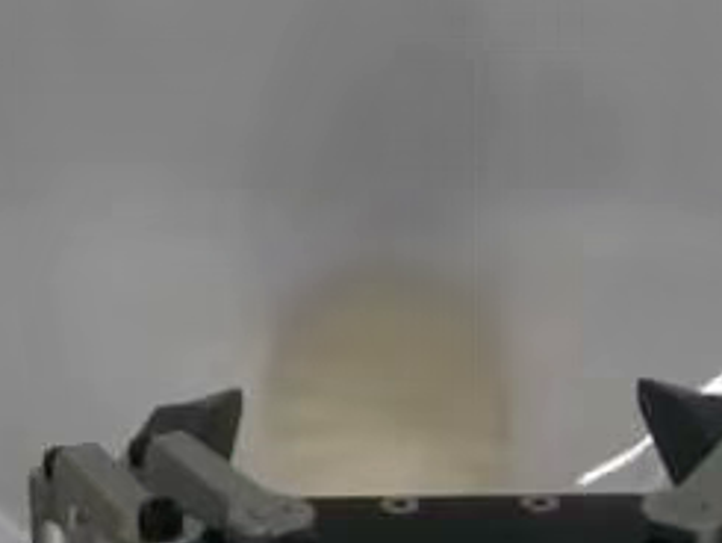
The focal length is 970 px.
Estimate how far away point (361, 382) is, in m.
0.318
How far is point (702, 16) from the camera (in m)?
0.324
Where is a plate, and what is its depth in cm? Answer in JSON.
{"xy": [42, 66], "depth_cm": 28.3}
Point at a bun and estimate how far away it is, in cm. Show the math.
Pixel: (390, 367)
Endpoints: (254, 385), (508, 385)
Apparent size = 508 - 254 = 254 px
Actual size ~ 8.6 cm
Distance from the camera = focal length * actual size / apparent size = 970 * 8.6 / 254 = 32.8 cm
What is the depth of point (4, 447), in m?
0.292
